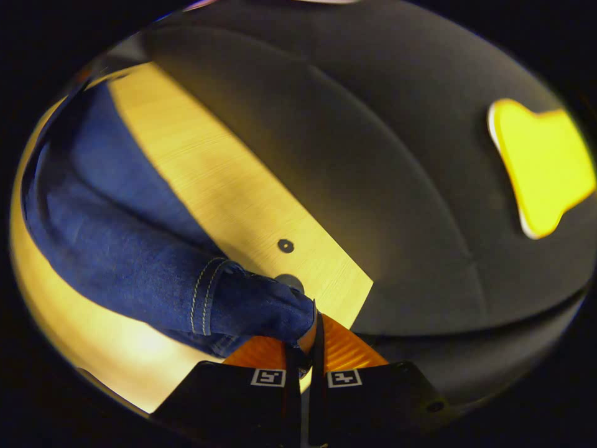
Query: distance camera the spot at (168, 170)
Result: 10.5 inches
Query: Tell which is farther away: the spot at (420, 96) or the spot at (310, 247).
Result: the spot at (310, 247)
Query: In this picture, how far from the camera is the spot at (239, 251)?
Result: 11.4 inches
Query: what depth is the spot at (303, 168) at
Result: 12.0 inches
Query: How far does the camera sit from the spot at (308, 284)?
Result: 12.8 inches
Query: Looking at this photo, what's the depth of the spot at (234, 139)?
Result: 13.7 inches
